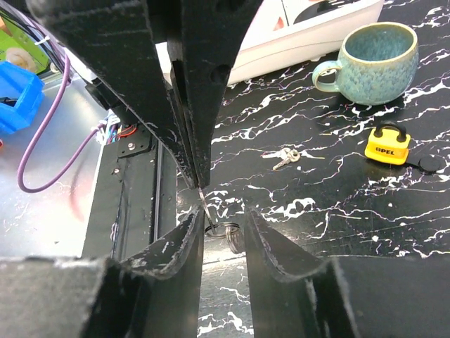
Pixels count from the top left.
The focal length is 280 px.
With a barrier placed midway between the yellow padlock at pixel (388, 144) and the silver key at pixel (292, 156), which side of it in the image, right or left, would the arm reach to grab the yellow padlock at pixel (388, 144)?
Right
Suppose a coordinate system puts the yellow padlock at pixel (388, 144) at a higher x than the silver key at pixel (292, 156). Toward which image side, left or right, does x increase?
Right
